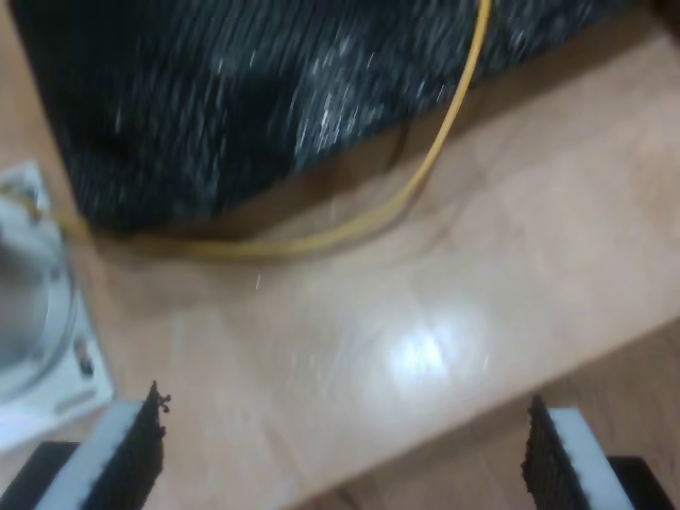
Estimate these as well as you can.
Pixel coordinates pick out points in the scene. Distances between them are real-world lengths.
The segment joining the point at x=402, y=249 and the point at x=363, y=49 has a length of 12.6 cm.
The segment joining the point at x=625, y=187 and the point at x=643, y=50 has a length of 10.0 cm.
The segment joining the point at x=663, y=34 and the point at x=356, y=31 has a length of 21.4 cm.
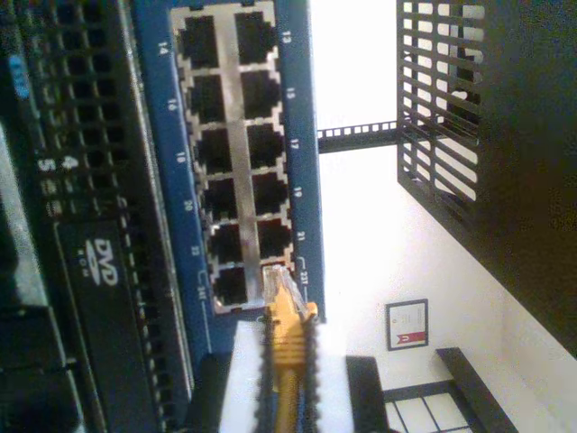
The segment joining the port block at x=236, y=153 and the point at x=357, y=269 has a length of 434.5 cm.
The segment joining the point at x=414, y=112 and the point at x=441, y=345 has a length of 463.2 cm.
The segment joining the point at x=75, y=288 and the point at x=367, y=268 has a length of 436.6 cm.
